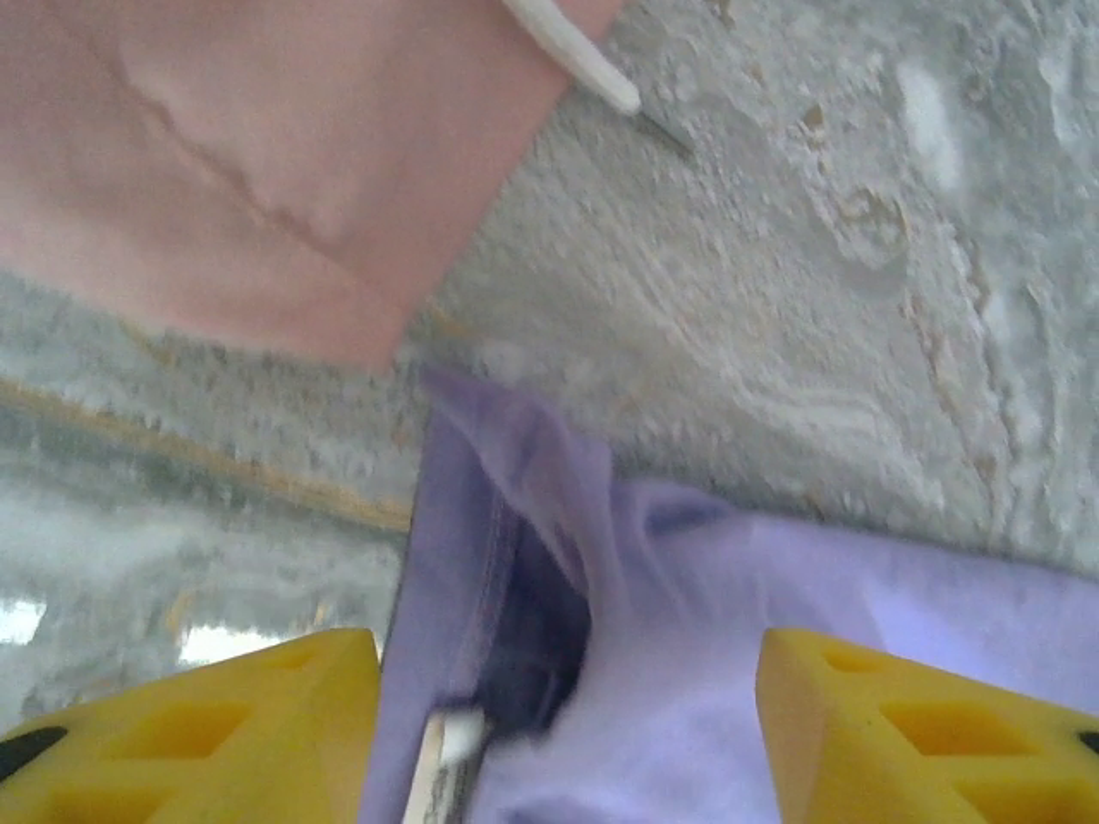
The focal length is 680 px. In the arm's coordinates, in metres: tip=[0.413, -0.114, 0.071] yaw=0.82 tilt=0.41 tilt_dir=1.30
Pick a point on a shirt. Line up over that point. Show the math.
Shirt: pixel (722, 618)
Spot straight below the gripper: (474, 518)
Offset right in the picture ~ 0.056 m
Offset up in the picture ~ -0.030 m
Picture right, in the arm's axes = (cos(yaw), sin(yaw)) = (cos(0.82), sin(0.82)) = (0.682, 0.731)
Picture up, in the arm's axes = (-sin(yaw), cos(yaw)) = (-0.731, 0.682)
Move = offset right * picture right + offset up * picture up = 0.056 * (0.682, 0.731) + (-0.030) * (-0.731, 0.682) = (0.060, 0.020) m
Target = tip + move = (0.413, -0.114) + (0.060, 0.020) = (0.473, -0.094) m
Distance to move = sqrt(0.060**2 + 0.020**2) = 0.063 m
Lined up to begin with (within 0.02 m)? 0.063 >= 0.02, so no
